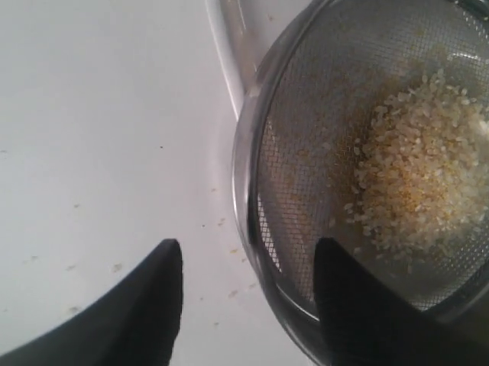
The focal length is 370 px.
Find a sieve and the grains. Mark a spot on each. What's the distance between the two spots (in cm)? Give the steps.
Sieve: at (244, 152), depth: about 19.7 cm
Grains: at (420, 183), depth: about 20.1 cm
Offset across the image: about 9.5 cm
Depth offset = 20.1 - 19.7 = 0.4 cm
Straight-line distance = sqrt(offset across the image^2 + depth offset^2) = sqrt(9.5^2 + 0.4^2) = 9.5 cm
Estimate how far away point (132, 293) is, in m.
0.083
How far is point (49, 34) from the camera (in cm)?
17.5
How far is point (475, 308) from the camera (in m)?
0.223
